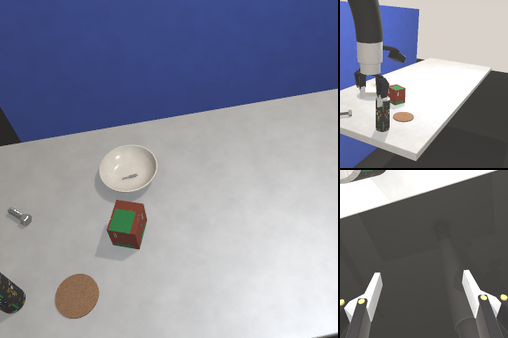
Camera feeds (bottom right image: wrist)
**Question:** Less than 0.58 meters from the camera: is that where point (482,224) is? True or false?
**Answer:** false

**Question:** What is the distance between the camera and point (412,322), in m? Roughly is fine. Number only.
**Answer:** 1.6

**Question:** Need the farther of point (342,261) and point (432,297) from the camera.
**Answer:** point (432,297)

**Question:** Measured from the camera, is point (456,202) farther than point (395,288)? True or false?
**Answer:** false

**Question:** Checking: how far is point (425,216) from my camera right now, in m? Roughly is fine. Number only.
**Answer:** 1.1

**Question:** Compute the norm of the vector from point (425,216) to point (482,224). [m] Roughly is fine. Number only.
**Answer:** 0.4

